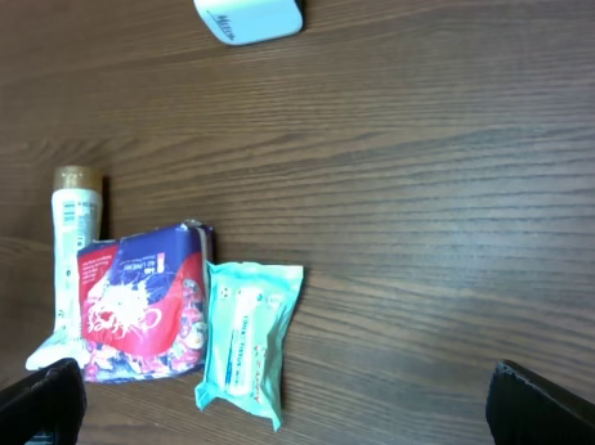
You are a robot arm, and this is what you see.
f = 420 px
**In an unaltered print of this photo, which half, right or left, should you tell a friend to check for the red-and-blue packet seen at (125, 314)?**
left

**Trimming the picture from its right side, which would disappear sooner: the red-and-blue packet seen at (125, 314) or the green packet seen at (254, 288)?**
the green packet

